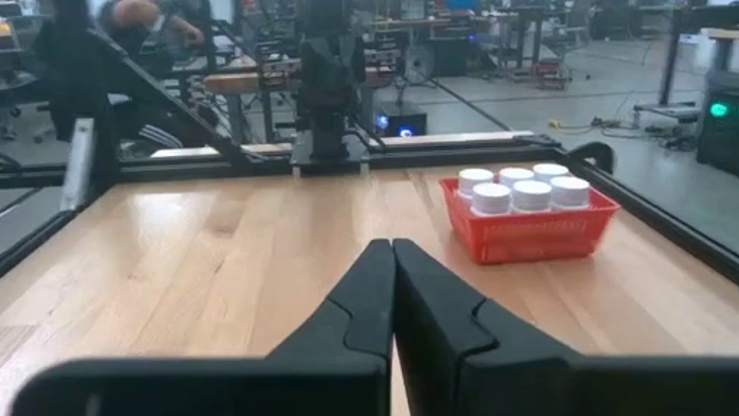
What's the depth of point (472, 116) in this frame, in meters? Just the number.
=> 4.274
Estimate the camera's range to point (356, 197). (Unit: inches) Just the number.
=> 26.2
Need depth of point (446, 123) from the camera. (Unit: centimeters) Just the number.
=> 403.8
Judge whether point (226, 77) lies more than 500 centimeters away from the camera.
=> no
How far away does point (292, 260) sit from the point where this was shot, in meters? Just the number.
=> 0.501
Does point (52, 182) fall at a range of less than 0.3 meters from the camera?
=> no
